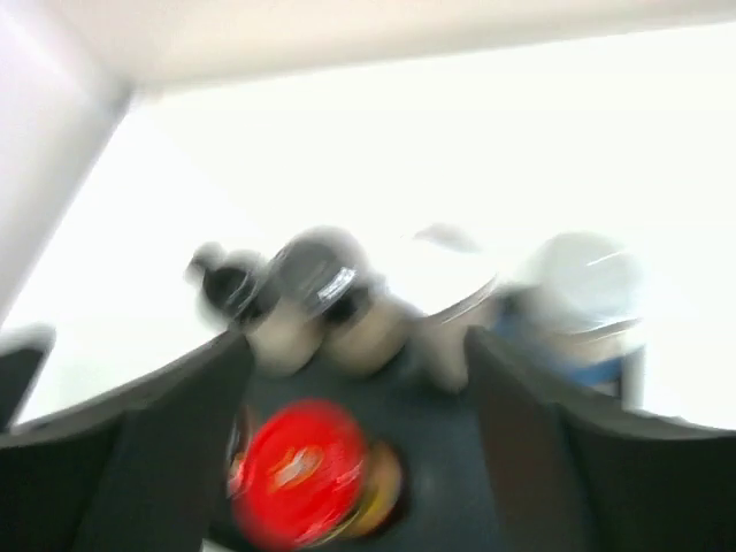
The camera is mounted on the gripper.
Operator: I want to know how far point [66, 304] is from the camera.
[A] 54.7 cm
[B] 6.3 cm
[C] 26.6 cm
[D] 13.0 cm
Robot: [A]
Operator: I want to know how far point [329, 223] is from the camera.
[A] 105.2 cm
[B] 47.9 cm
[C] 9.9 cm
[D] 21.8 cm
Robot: [B]
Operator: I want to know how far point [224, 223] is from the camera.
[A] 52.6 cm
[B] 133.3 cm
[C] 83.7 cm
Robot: [A]
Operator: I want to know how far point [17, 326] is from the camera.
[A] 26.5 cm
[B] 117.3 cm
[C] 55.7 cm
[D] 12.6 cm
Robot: [C]
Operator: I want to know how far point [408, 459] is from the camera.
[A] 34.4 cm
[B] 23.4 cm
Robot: [A]
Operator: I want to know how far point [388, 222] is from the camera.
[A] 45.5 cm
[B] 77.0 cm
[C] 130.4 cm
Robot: [A]
